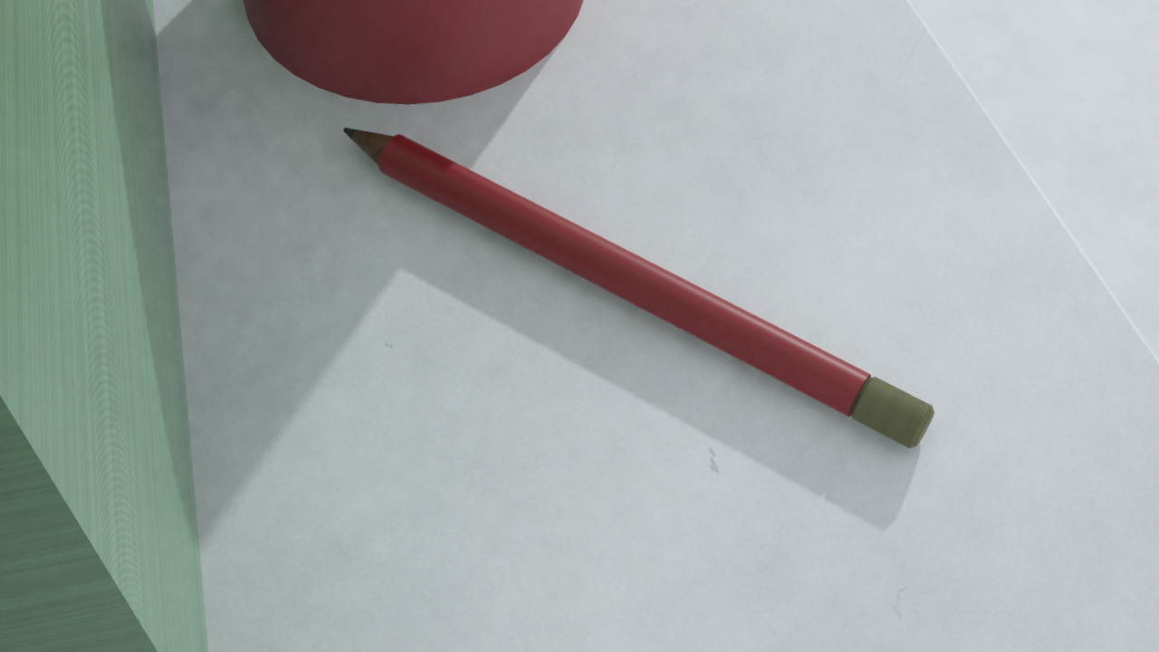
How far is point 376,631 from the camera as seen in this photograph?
0.280m

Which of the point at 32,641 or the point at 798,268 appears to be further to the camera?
the point at 798,268

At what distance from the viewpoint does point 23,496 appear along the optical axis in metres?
0.186

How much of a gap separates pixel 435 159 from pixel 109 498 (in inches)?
5.33

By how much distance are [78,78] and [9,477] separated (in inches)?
3.65

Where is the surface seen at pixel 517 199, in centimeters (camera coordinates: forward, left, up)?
(32.5, 1.3, 2.7)

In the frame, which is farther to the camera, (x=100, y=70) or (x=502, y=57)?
(x=502, y=57)

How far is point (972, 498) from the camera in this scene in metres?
0.295

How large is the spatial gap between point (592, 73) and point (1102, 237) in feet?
3.734

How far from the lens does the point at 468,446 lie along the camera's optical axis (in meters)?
0.302

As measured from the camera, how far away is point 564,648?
278mm

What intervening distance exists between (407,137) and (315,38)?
30 millimetres

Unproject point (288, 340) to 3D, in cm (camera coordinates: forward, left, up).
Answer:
(31.6, 6.1, -0.3)

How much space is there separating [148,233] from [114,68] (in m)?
0.032

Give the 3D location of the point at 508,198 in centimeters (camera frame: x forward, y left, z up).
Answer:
(32.5, 1.5, 2.7)

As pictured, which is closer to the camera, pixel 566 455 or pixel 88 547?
pixel 88 547

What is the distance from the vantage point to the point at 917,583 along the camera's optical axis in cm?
28.5

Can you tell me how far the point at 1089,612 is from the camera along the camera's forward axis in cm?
28.2

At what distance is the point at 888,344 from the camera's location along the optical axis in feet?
1.035

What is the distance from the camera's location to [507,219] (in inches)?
12.74

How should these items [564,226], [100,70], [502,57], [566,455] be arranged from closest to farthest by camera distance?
[100,70] < [566,455] < [564,226] < [502,57]

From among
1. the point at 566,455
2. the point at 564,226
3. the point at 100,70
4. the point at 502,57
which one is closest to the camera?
the point at 100,70

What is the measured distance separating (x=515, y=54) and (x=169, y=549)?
0.149 m
